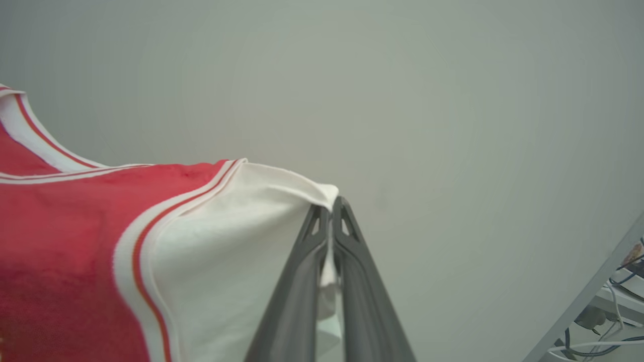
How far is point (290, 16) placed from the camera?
1.056 feet

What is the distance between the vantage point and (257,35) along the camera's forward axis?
325 mm
